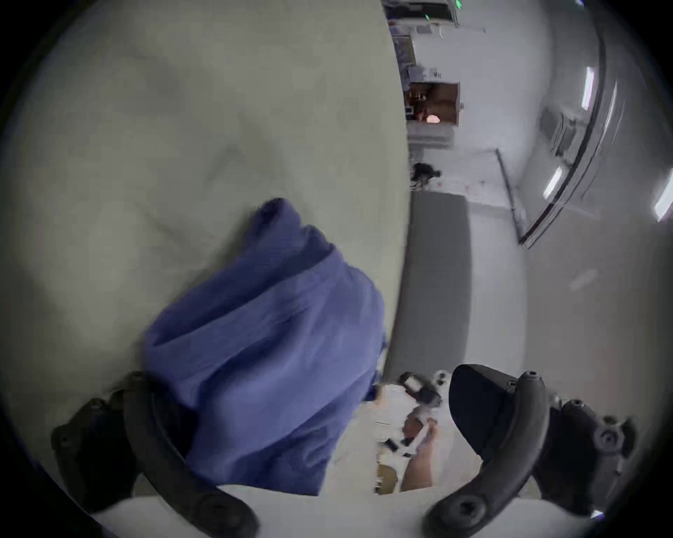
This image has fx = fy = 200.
<question>Where along the depth axis is the surface at (438, 341), counting from the camera (cm)? Round it.</question>
<answer>105 cm</answer>
<question>how far is the surface at (401, 344) from the surface at (456, 344) in real life
Give it in cm. Round it.</question>
<answer>34 cm</answer>
<question>Checking: how far is the surface at (425, 193) from my camera right now (cm)? Round it.</question>
<answer>144 cm</answer>
<question>how far away is the surface at (457, 253) from the surface at (421, 256)
Give it in cm. Round it.</question>
<answer>26 cm</answer>
<question>Which of the two, the surface at (445, 249) or the surface at (456, 344), is further from the camera?</question>
<answer>the surface at (445, 249)</answer>
<question>Where along the depth axis is the surface at (421, 256), counting from the camera (cm)? Round it.</question>
<answer>126 cm</answer>
<question>Distance of the surface at (457, 253) from camera < 71 cm? Write 1 for yes and 0 for no.</question>
<answer>0</answer>
